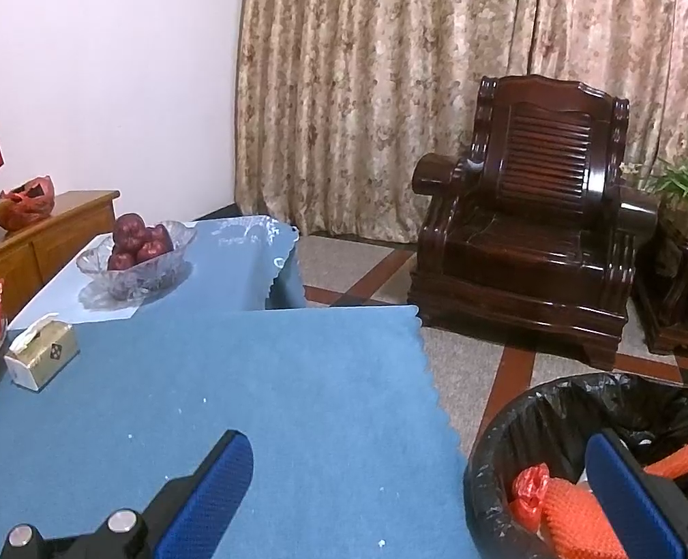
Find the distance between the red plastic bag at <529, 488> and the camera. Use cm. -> Around 37.6 cm.
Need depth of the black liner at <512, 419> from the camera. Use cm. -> Around 40.6 cm.
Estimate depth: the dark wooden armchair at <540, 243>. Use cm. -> Around 142.7 cm.
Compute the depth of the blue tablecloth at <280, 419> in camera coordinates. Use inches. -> Around 18.3 in.
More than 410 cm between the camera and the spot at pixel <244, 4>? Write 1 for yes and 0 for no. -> 0
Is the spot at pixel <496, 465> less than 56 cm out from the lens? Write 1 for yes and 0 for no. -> 1
